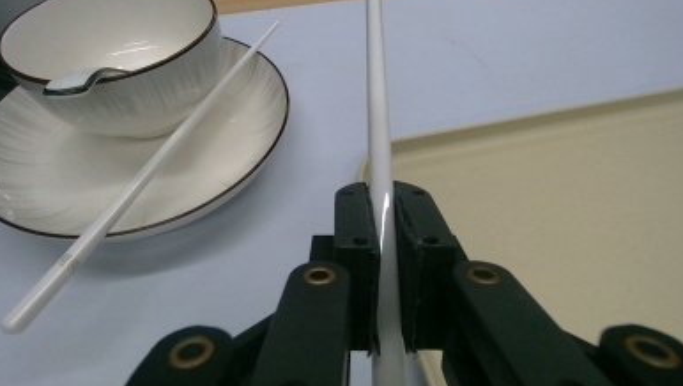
In this image, the depth of the white ribbed bowl at (110, 55) is roughly 0.259 meters.
Comparing the white dark-rimmed plate at (229, 149) with the metal spoon at (75, 80), the nearer to the camera is the metal spoon.
The distance from the white dark-rimmed plate at (229, 149) to the white ribbed bowl at (110, 55) is 0.108 meters.
The surface at (268, 48) lies at roughly 0.328 meters from the camera.
